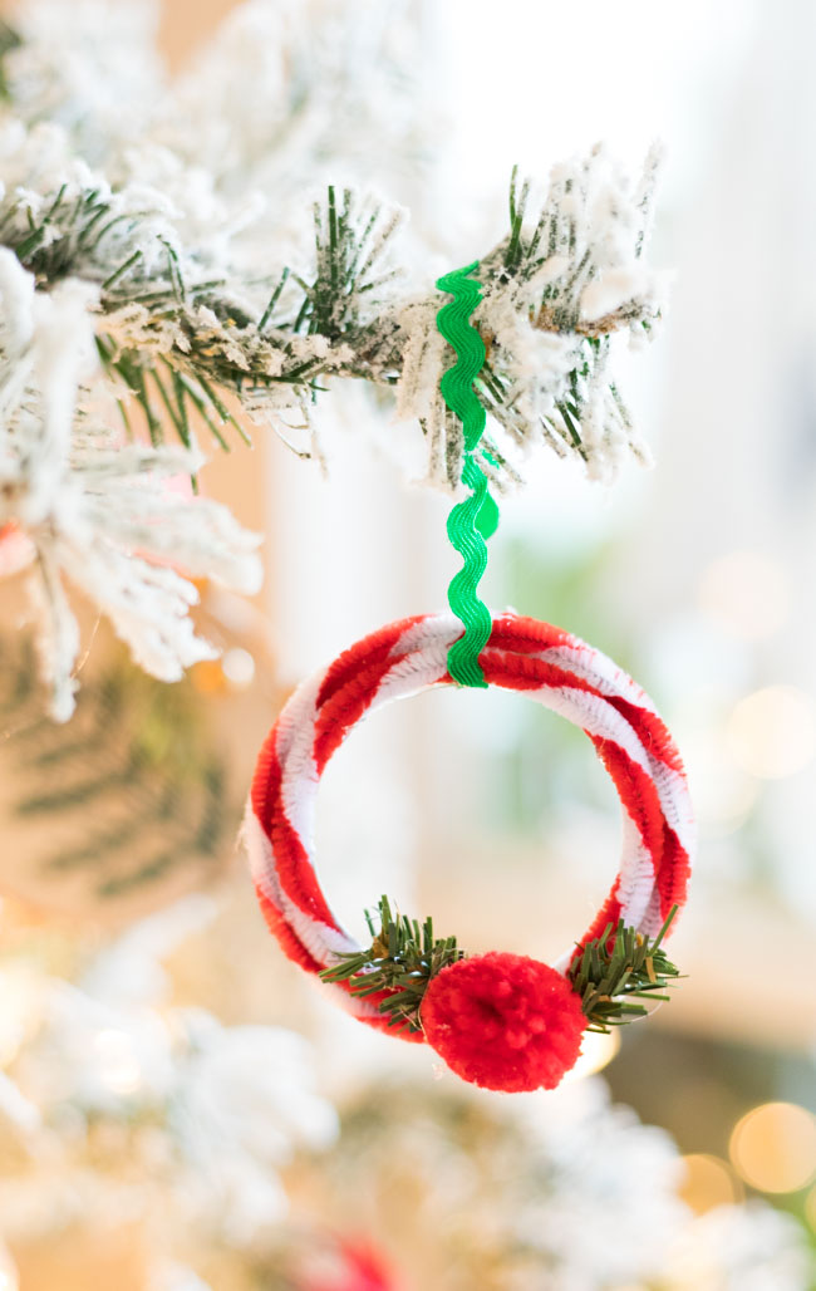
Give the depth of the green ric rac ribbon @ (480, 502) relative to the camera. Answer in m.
0.249 m

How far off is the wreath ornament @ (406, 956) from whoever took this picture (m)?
0.252 m

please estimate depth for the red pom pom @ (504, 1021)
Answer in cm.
23.7 cm

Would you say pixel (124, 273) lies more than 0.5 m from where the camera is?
No

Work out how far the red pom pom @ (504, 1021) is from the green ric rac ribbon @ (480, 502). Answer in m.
0.084 m

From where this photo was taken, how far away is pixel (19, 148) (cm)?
27.1 cm

